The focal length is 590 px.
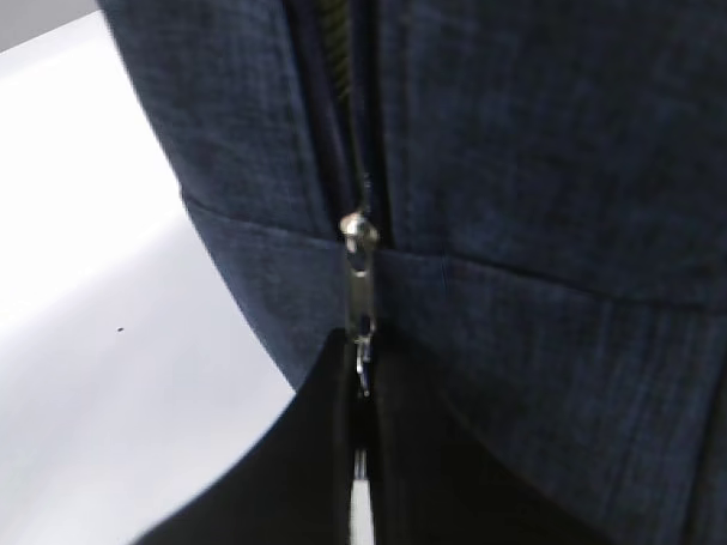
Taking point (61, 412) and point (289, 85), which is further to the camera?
point (61, 412)

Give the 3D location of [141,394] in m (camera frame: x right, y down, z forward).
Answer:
(-0.078, 0.043, 0.211)

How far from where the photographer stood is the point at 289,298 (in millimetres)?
118

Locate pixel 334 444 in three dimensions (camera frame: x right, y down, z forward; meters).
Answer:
(-0.004, 0.023, 0.079)

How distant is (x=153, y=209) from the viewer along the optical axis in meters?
0.296

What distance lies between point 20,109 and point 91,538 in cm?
37.0

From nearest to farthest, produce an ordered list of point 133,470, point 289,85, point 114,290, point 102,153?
point 289,85 < point 133,470 < point 114,290 < point 102,153

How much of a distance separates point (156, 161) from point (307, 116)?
27.3 cm

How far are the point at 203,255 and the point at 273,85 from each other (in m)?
0.187

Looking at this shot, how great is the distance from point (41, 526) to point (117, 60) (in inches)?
15.28

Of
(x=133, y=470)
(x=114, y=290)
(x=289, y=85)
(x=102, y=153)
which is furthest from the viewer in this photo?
(x=102, y=153)

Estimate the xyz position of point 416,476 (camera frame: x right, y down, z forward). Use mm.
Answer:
(6, 24, 71)

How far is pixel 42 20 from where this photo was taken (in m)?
0.583

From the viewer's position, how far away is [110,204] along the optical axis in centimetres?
30.8

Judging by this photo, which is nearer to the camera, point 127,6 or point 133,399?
point 127,6

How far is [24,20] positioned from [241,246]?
60.9 cm

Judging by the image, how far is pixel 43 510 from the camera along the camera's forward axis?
0.186 meters

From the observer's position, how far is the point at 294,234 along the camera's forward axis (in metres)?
0.104

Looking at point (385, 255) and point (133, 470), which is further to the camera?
point (133, 470)

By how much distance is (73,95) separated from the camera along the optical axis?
0.433m

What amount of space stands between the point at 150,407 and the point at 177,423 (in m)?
0.014

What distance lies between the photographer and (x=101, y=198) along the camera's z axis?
31.6 centimetres

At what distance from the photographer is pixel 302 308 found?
0.119 metres
